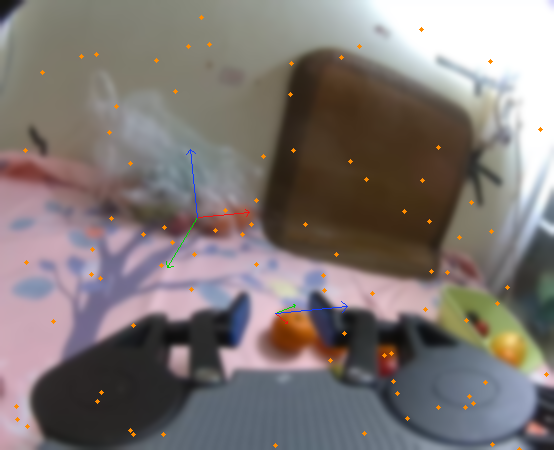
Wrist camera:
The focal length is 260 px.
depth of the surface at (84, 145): 326 mm
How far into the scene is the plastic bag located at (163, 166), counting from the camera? 273 mm
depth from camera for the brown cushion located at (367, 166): 394 mm
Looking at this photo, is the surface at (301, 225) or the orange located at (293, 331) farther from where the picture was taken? the surface at (301, 225)
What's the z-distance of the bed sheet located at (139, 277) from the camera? 214 mm
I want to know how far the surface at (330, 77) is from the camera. 324 mm
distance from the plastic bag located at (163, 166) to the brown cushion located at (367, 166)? 306 mm
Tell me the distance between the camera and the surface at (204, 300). 222 mm
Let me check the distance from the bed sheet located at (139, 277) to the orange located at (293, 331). 149 mm
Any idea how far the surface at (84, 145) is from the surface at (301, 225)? 412 mm
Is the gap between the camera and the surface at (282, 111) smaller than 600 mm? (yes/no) yes
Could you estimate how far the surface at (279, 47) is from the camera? 306 mm
